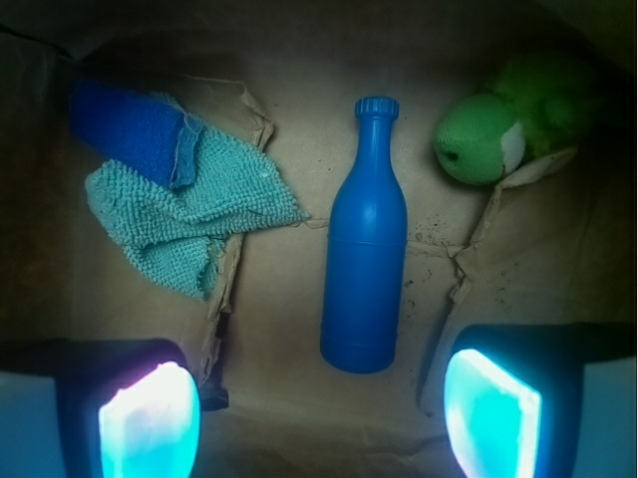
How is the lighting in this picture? It is dim overall, with dark corners and overexposed glowing patches near the bottom.
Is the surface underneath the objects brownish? Yes, it is
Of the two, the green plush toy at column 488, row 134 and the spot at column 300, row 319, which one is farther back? Seen from the camera, of the green plush toy at column 488, row 134 and the spot at column 300, row 319 the further one is the spot at column 300, row 319.
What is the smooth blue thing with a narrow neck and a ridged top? A toy bottle
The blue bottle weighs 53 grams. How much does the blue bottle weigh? 53 grams
